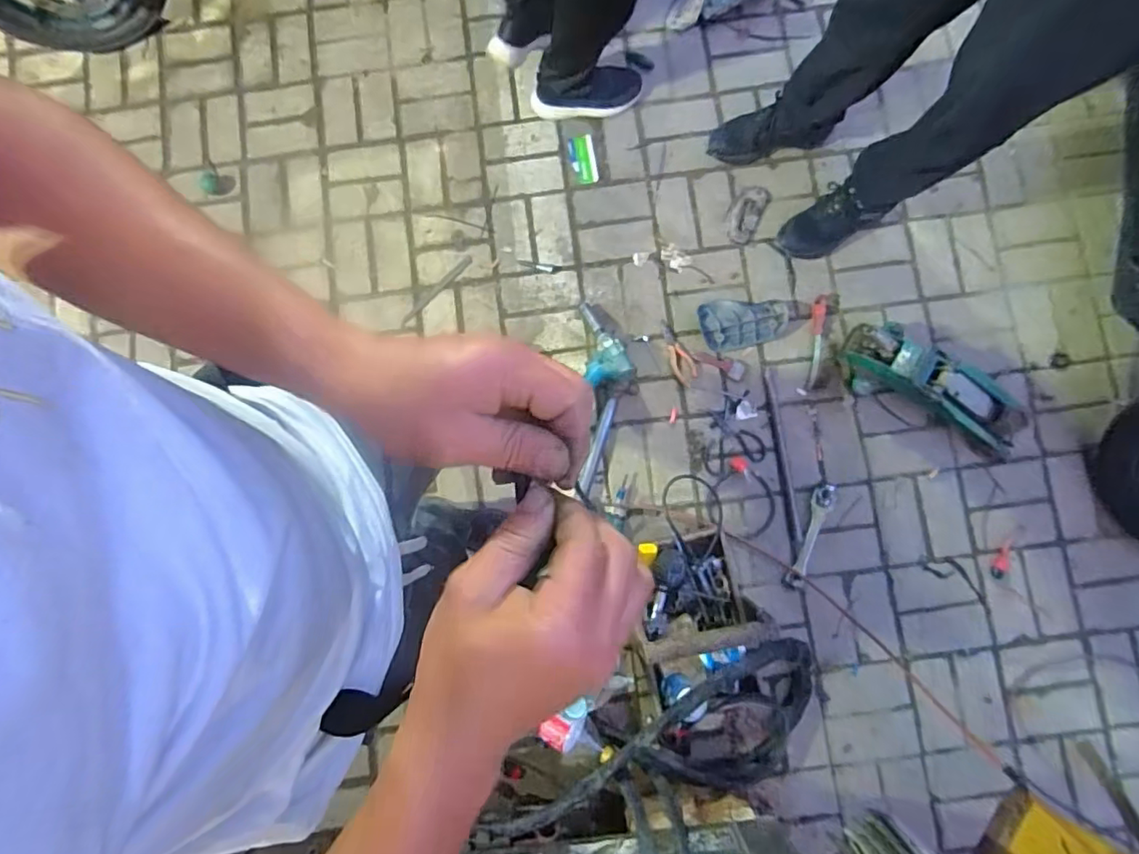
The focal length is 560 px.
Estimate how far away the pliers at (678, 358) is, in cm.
130.1
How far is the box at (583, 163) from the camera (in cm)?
136.0
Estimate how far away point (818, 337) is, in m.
1.264
